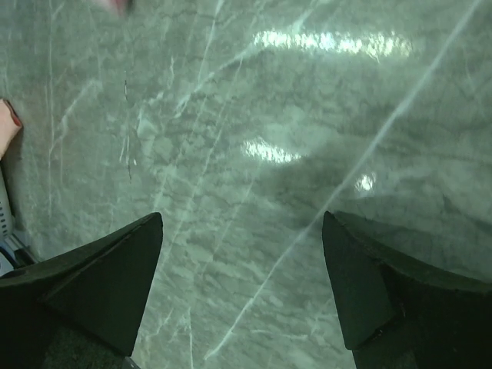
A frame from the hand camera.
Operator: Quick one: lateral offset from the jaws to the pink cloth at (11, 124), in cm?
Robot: left by 30.0 centimetres
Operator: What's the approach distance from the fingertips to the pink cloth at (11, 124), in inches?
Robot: 8.4 inches
